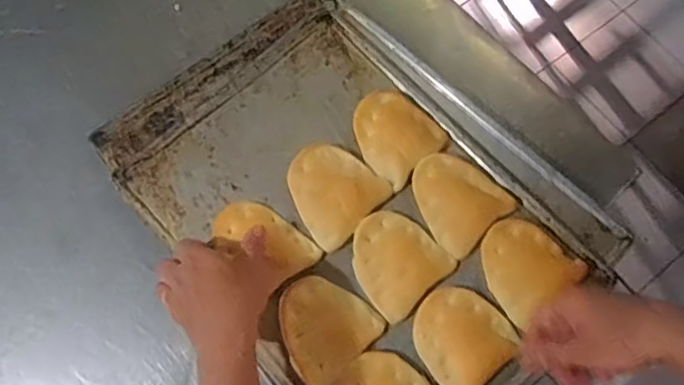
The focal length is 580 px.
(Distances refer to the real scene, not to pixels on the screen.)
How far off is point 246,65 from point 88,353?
36.3 centimetres

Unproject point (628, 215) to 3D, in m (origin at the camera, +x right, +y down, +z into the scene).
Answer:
(0.740, 0.059, 1.496)

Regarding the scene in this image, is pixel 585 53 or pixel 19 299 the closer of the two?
pixel 19 299

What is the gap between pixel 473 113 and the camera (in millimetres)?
678

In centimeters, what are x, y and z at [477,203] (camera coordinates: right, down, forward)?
(14.4, 1.2, 61.9)

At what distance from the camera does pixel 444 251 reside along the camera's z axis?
606 mm

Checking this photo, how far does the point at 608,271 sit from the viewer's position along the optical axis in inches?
23.73

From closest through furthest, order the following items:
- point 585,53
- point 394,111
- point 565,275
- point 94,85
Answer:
1. point 565,275
2. point 394,111
3. point 94,85
4. point 585,53

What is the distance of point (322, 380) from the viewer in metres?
0.564

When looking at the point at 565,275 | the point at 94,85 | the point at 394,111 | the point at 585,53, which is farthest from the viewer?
the point at 585,53

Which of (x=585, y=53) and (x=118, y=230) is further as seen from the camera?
(x=585, y=53)

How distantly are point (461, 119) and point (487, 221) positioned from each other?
0.131 meters

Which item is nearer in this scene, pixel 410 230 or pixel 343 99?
pixel 410 230

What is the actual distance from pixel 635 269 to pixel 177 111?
1192mm

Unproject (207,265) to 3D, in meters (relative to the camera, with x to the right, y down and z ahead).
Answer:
(-0.121, 0.066, 0.526)

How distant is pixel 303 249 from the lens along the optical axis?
2.008 ft

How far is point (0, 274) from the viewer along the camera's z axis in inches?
24.95

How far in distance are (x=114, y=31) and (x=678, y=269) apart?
4.537 ft

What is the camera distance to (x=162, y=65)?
731mm

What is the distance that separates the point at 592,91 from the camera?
166.0 centimetres

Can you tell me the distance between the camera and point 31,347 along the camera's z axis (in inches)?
23.89

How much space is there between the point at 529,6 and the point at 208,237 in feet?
4.725

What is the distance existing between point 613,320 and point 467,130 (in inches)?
10.60
